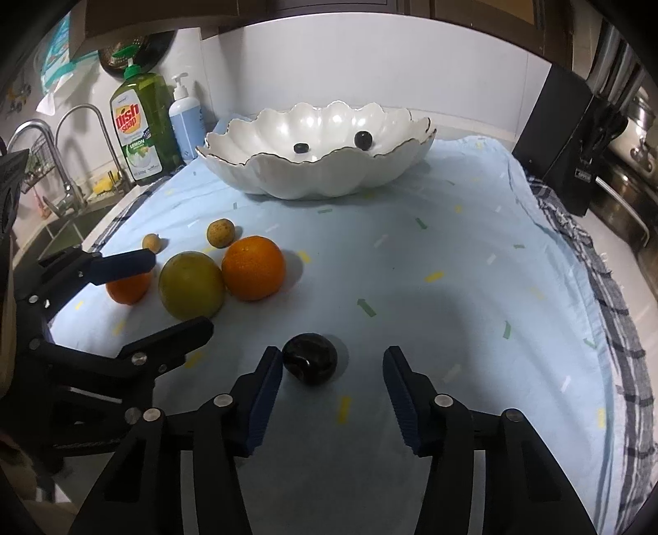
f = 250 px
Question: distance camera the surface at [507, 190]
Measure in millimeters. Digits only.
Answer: 269

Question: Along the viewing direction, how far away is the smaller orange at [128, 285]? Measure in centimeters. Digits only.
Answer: 16

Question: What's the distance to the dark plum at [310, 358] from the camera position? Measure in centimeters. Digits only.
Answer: 12

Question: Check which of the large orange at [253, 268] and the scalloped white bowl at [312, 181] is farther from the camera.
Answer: scalloped white bowl

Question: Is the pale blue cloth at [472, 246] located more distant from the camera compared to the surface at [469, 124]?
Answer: No

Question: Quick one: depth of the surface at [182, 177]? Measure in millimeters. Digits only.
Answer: 334

